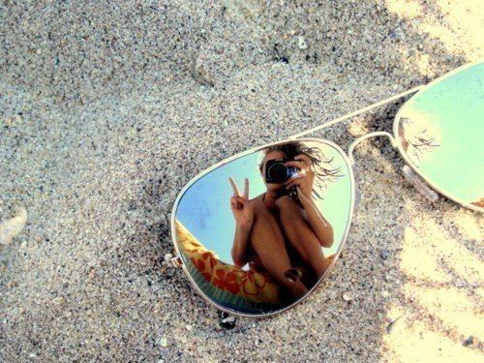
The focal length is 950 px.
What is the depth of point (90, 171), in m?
0.300
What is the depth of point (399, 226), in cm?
29.4
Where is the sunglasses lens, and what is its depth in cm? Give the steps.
Position in the image: (265, 226)
Endpoints: (192, 281), (347, 165)
Apparent size = √((347 − 192)² + (281 − 165)²) = 194 px
Actual size ≈ 5.9 cm
Distance = focal length × actual size / apparent size = 950 × 5.9 / 194 = 28.9 cm
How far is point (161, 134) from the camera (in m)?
0.299
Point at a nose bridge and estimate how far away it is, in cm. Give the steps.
Position in the image: (369, 136)
Endpoints: (347, 151), (390, 134)
Apparent size = √((390 − 347)² + (151 − 134)²) = 46 px
Actual size ≈ 1.4 cm
Distance = focal length × actual size / apparent size = 950 × 1.4 / 46 = 28.9 cm
